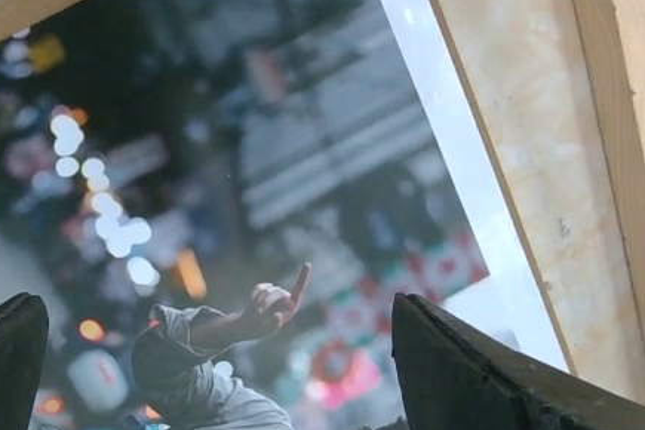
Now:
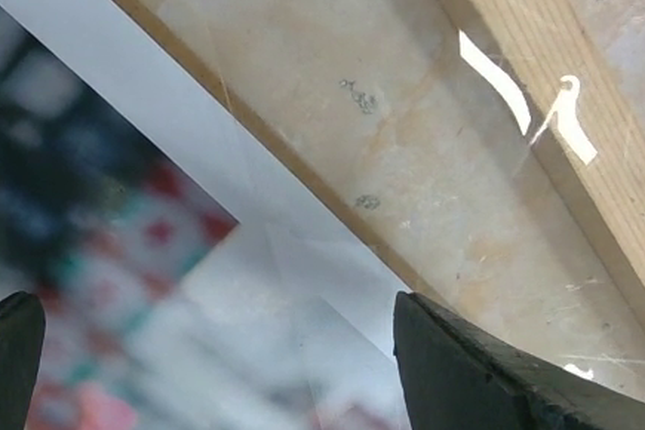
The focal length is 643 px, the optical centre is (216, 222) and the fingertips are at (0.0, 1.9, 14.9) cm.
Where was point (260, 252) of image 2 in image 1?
[493, 294]
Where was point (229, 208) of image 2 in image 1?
[488, 264]
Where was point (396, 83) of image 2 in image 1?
[581, 227]
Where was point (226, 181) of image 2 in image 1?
[493, 249]
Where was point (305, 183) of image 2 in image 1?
[529, 263]
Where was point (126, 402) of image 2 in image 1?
[379, 368]
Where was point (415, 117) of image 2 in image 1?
[584, 247]
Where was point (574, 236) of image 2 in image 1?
[637, 340]
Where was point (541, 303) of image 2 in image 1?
[611, 374]
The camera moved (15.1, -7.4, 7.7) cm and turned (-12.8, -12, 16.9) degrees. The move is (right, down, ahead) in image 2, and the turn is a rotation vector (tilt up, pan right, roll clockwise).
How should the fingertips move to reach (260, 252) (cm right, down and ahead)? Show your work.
Same point in image 1: (493, 294)
Lens distortion: small
Without the rotation = (493, 294) rotated by (12.8, 12, -16.9) degrees = (664, 33)
Shift in x = 664 - 260 = 404 px
Pixels from centre = 664 - 216 = 448 px
Depth = (focal length · move right - pixels from centre · move ahead) / shift = (643 · 15.1 - 448 · 7.7) / 404 = (9709.3 - 3449.6) / 404 = 6259.7 / 404 = 15.5 cm
Right of the camera = (x - centre x) · depth / focal length = (260 - 216) · 15.5 / 643 = 1.1 cm
Down from the camera = (y - centre y) · depth / focal length = (252 - 222) · 15.5 / 643 = 0.7 cm
From the fingertips = (right, down, depth) - fingertips = (1.1, 0.7, 15.5) - (0.0, 1.9, 14.9) = (1.1, -1.2, 0.6) cm
Would the fingertips close on that exact spot? maybe
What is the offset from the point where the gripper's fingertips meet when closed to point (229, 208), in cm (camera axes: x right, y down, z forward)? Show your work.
Same point in image 1: (488, 264)
Lens distortion: small
Without the rotation = (488, 264) rotated by (12.8, 12, -16.9) degrees = (651, 1)
Shift in x = 651 - 229 = 422 px
Pixels from centre = 651 - 216 = 435 px
Depth = (focal length · move right - pixels from centre · move ahead) / shift = (643 · 15.1 - 435 · 7.7) / 422 = (9709.3 - 3349.5) / 422 = 6359.8 / 422 = 15.1 cm
Right of the camera = (x - centre x) · depth / focal length = (229 - 216) · 15.1 / 643 = 0.3 cm
Down from the camera = (y - centre y) · depth / focal length = (208 - 222) · 15.1 / 643 = -0.3 cm
From the fingertips = (right, down, depth) - fingertips = (0.3, -0.3, 15.1) - (0.0, 1.9, 14.9) = (0.3, -2.2, 0.2) cm
Would the fingertips close on that exact spot? no
